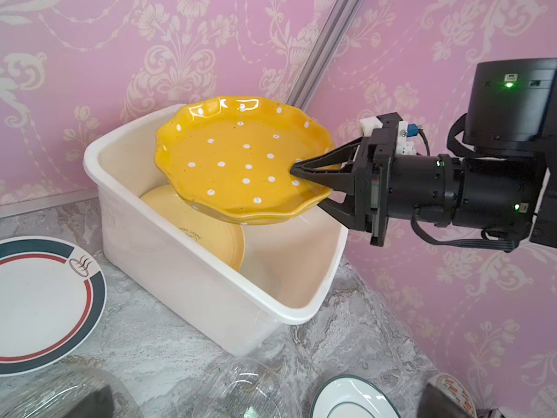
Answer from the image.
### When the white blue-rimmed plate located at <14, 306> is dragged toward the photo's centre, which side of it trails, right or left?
left

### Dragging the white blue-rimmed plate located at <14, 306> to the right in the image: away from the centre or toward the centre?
toward the centre

